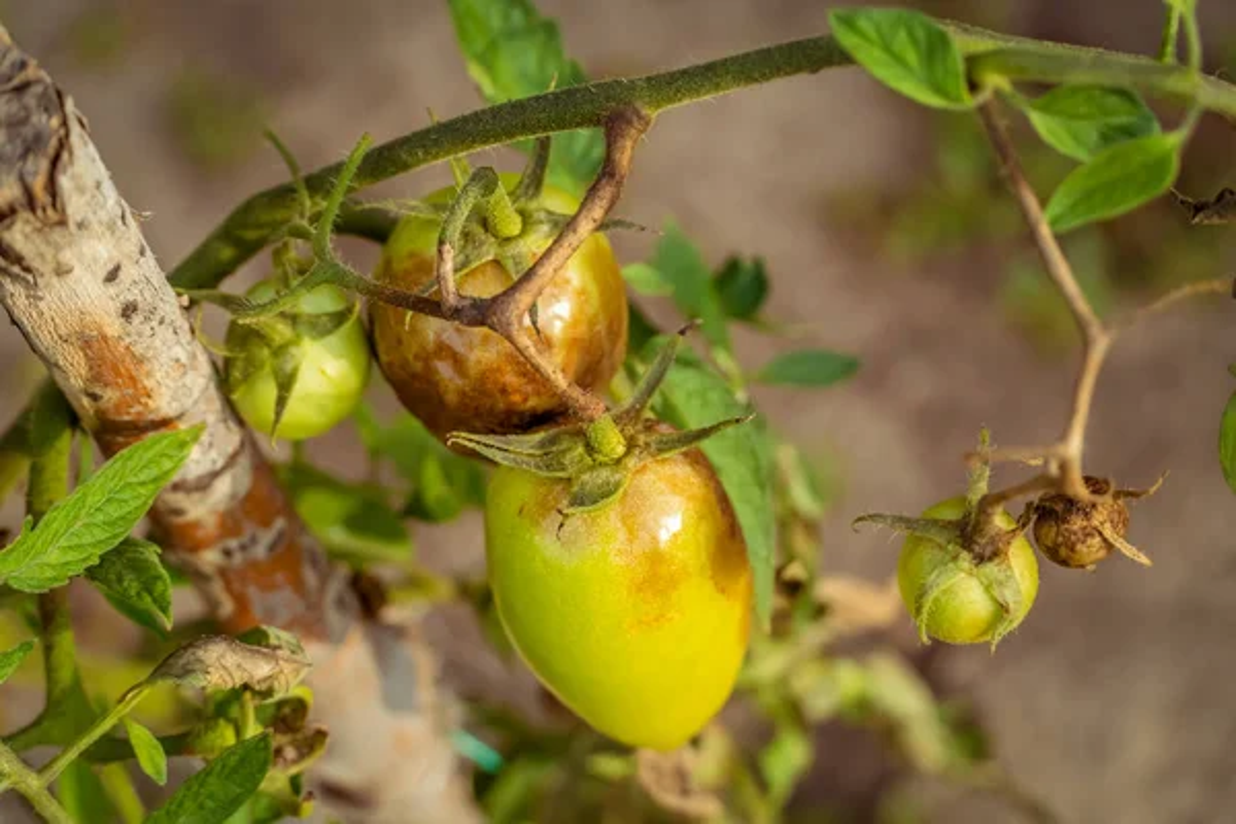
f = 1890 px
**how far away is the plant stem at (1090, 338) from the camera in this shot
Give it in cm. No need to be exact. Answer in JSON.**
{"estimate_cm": 31}

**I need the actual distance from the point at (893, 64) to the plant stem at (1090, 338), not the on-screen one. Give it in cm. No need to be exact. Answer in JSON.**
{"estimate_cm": 6}

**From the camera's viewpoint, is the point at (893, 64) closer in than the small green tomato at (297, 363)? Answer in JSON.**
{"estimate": true}

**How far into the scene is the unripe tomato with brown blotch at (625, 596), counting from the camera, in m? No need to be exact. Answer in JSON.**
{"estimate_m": 0.37}

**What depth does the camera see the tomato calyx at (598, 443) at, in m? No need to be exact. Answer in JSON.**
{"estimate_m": 0.36}

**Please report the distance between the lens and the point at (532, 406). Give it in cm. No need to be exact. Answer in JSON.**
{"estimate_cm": 38}

